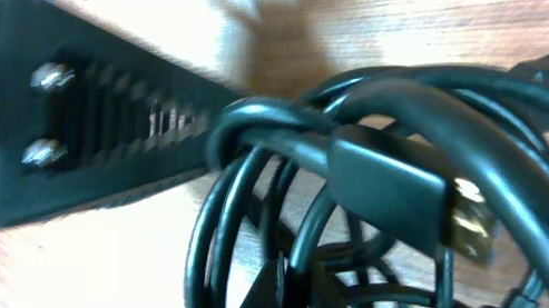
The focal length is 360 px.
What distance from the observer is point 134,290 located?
0.935 feet

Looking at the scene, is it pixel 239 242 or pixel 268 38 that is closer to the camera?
pixel 268 38

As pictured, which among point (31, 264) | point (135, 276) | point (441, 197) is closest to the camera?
point (441, 197)

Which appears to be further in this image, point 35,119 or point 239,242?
point 239,242

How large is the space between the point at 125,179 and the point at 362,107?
0.07 m

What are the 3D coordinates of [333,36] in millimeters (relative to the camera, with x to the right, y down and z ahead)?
(29, -58, 173)

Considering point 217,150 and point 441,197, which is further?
point 217,150

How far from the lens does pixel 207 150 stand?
0.11m

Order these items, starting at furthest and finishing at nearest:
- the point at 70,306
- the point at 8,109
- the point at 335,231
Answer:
the point at 70,306
the point at 335,231
the point at 8,109

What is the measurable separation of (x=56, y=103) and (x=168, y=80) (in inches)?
1.20

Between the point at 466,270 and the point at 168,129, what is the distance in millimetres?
130

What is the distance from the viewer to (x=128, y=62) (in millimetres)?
106

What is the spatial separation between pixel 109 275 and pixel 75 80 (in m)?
0.25

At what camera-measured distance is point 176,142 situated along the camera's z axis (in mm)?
113

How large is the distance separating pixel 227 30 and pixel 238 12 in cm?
1.2

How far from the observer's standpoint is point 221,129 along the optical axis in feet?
0.35

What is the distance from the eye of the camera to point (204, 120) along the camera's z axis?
11.5 cm

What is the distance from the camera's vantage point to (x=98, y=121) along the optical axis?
0.353 feet

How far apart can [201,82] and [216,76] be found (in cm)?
10.9

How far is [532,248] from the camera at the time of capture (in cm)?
4.8

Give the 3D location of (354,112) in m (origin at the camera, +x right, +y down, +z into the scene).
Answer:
(0.020, -0.010, 0.087)

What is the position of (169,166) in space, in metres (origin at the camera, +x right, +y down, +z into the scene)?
(-0.032, 0.004, 0.112)

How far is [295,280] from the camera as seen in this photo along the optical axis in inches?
3.52
